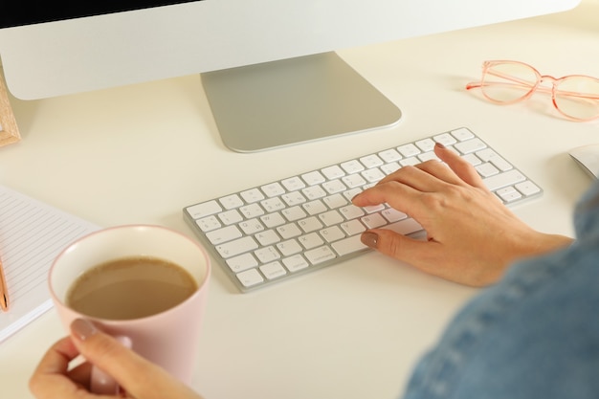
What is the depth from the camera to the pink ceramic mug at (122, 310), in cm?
45.7
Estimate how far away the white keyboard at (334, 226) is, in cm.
67.1
